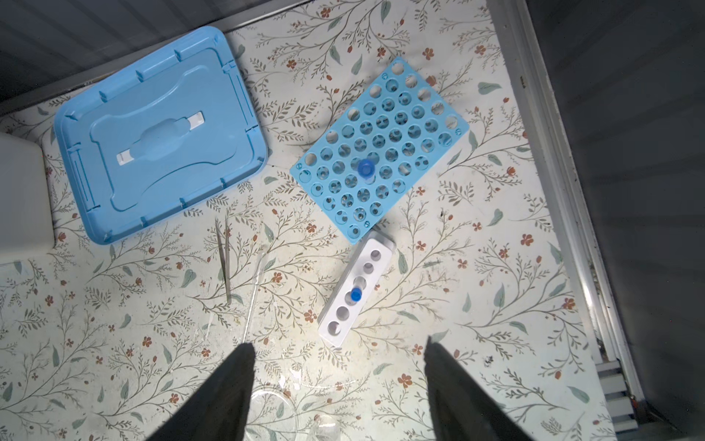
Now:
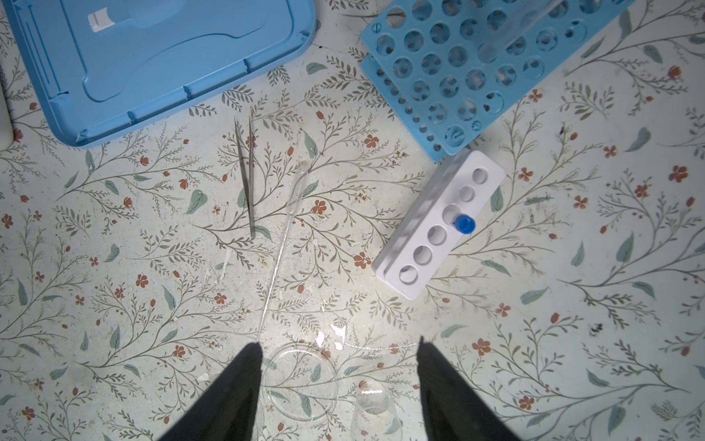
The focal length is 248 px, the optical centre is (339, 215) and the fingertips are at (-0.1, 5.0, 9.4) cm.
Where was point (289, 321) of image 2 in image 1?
[258, 368]
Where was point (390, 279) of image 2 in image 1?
[321, 332]
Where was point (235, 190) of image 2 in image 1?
[216, 268]
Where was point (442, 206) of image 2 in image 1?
[352, 277]
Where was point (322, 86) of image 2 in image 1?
[275, 192]
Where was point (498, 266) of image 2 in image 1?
[410, 315]
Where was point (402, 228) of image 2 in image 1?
[336, 290]
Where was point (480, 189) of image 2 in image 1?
[377, 265]
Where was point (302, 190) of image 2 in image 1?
[264, 266]
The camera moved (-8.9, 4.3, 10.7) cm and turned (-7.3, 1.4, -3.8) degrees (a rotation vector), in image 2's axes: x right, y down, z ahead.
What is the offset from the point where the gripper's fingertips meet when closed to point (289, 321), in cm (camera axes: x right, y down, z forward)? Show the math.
Match in image 1: (258, 368)
Lens distortion: small
With the camera's turn undone = (258, 368) rotated by (7.3, -1.4, 3.8) degrees = (248, 323)
Parallax in x = 248 - 289 = -41 px
Pixels from centre = 248 - 339 = -91 px
Depth = (focal length * move right - pixels from centre * move ahead) / parallax = (248 * (-8.9) - (-91) * 10.7) / (-41) = (-2207.2 - (-973.7)) / (-41) = -1233.5 / (-41) = 30.1 cm
Right of the camera: about -6.1 cm
Down from the camera: about 12.2 cm
Offset = (right, down, depth) - fingertips = (-6.1, 12.2, 30.1) - (-0.1, 5.0, 9.4) = (-6.0, 7.2, 20.7) cm
Between the fingers? no
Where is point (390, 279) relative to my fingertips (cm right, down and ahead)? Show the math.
Match in image 1: (321, 332)
Lens distortion: small
With the camera's turn undone = (321, 332) rotated by (7.3, -1.4, 3.8) degrees = (310, 294)
Parallax in x = 310 - 390 = -80 px
Pixels from centre = 310 - 339 = -29 px
Depth = (focal length * move right - pixels from centre * move ahead) / parallax = (248 * (-8.9) - (-29) * 10.7) / (-80) = (-2207.2 - (-310.3)) / (-80) = -1896.9 / (-80) = 23.7 cm
Right of the camera: about 4.8 cm
Down from the camera: about 5.8 cm
Offset = (right, down, depth) - fingertips = (4.8, 5.8, 23.7) - (-0.1, 5.0, 9.4) = (4.9, 0.8, 14.3) cm
Between the fingers? no
